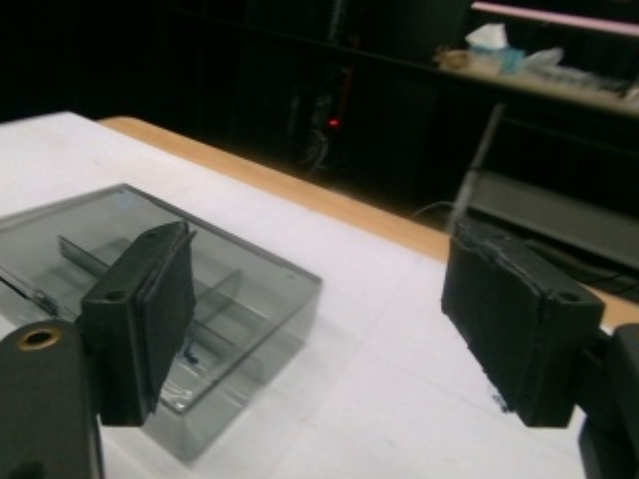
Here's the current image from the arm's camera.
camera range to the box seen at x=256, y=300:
298 mm
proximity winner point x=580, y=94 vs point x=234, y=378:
point x=234, y=378
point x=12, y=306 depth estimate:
229 mm
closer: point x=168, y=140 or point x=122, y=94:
point x=168, y=140
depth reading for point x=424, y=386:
273 mm
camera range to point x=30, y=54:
958 mm
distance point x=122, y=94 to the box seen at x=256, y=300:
1175 mm
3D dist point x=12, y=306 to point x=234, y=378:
137 mm
